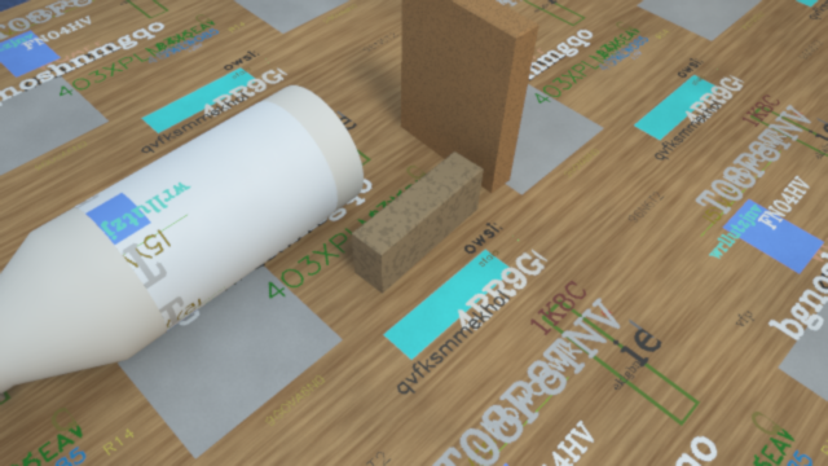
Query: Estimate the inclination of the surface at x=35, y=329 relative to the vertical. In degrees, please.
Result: 41°
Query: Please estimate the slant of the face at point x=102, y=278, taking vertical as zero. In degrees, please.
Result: 50°
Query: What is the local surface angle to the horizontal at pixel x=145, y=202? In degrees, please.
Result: 8°
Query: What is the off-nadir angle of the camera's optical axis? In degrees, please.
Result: 40°
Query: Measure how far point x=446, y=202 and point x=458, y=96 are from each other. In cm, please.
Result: 5.1 cm
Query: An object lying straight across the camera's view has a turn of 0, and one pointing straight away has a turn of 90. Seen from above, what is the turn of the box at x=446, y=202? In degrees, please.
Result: 48°
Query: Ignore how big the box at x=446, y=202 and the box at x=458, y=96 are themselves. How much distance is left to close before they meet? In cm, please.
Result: 1.2 cm
